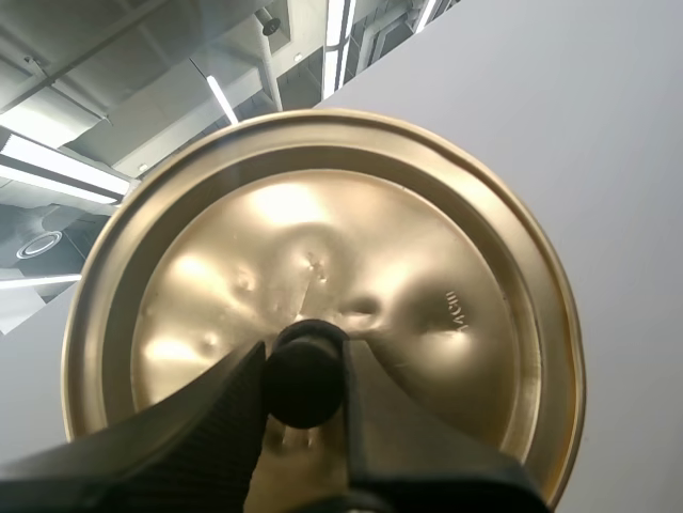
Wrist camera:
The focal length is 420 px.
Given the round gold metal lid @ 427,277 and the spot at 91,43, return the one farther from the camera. the spot at 91,43
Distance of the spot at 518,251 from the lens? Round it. about 13 centimeters
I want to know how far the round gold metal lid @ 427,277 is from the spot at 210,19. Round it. about 225 centimeters
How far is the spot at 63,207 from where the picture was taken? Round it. about 206 centimeters
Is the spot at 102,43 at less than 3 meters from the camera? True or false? true
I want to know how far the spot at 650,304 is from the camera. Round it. about 43 centimeters
